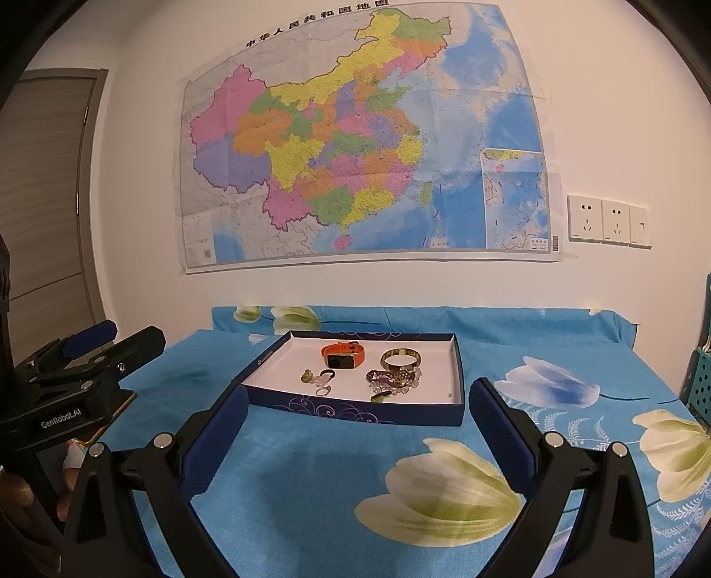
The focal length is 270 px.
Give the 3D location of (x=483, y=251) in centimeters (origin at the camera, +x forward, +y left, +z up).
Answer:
(46.0, -23.4, 10.3)

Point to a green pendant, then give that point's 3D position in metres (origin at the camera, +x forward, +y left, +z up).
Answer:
(305, 377), at (0.379, 0.074, -0.100)

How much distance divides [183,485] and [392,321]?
48.4cm

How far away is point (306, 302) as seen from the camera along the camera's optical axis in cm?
59.8

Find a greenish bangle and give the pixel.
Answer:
[401,358]

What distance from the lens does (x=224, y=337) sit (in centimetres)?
56.0

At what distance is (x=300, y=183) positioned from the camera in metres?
0.517

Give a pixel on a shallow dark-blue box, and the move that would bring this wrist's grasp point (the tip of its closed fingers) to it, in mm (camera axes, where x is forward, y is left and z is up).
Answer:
(365, 411), offset (159, -7, -79)

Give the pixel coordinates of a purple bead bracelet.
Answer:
(393, 379)

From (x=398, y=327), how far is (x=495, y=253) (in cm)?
23.5

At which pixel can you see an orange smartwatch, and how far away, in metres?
[343,354], 0.406 metres

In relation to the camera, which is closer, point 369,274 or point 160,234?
point 369,274

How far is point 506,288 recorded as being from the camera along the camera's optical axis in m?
0.464

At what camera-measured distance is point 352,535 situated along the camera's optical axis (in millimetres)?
157

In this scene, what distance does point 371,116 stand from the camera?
1.418 feet

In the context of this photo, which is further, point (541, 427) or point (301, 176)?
point (301, 176)

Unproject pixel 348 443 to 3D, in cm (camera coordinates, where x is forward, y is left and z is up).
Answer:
(26.4, 1.0, -14.3)

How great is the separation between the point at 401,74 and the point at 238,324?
681 mm

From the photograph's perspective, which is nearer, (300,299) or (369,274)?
(369,274)

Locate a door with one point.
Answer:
[45, 191]

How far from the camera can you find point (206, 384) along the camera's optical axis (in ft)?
1.240

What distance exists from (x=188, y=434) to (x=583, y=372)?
1.503ft

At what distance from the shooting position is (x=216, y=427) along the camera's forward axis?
0.077 meters
